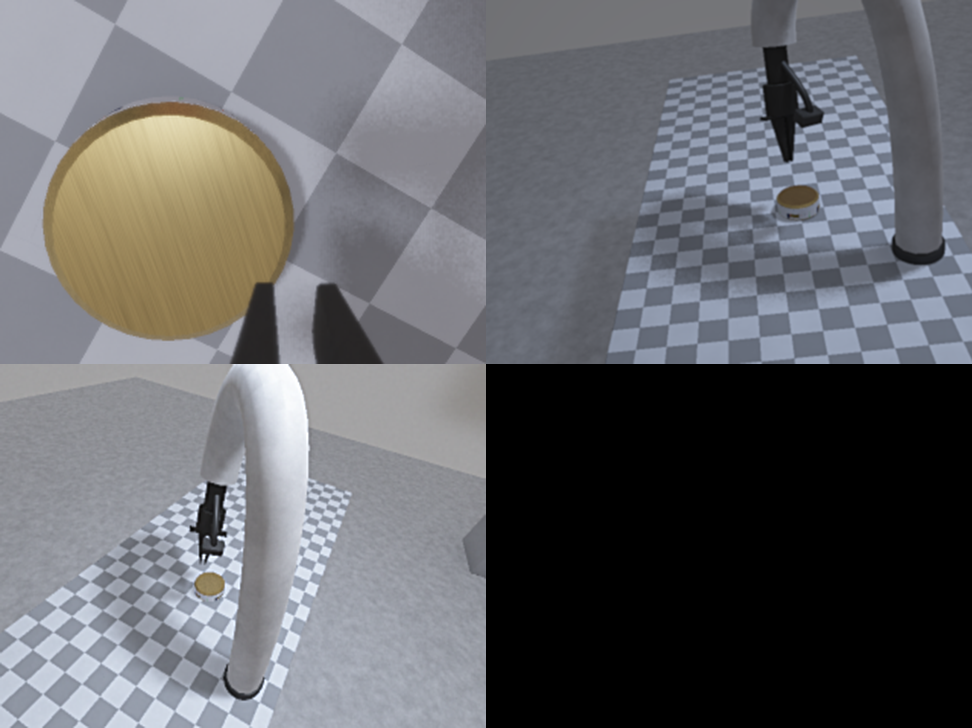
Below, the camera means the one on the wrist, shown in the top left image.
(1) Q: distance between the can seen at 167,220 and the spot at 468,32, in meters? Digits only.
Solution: 0.138
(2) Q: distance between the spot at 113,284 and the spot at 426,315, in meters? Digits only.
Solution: 0.140
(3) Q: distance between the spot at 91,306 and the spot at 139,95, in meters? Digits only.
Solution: 0.079
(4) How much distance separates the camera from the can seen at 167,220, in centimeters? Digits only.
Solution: 18.3
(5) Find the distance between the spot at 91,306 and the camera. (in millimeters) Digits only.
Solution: 186
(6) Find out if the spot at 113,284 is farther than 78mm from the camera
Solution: Yes.
